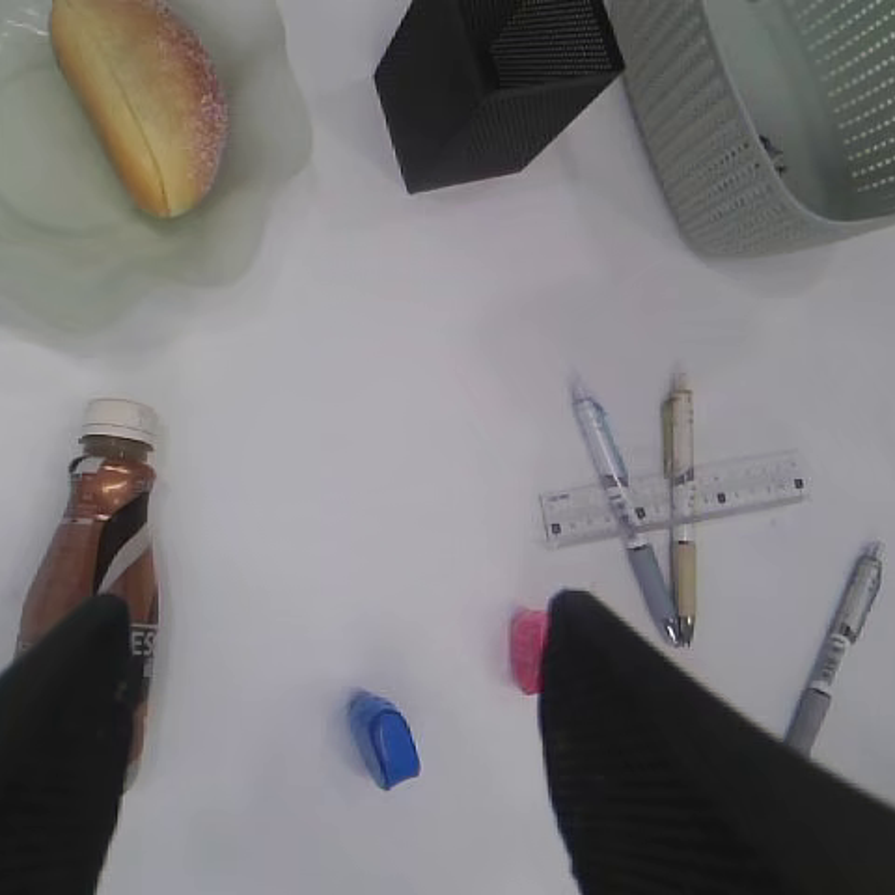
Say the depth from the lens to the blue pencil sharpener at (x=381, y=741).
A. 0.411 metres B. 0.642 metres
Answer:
A
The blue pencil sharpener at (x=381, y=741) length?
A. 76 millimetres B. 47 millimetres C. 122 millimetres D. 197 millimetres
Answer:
B
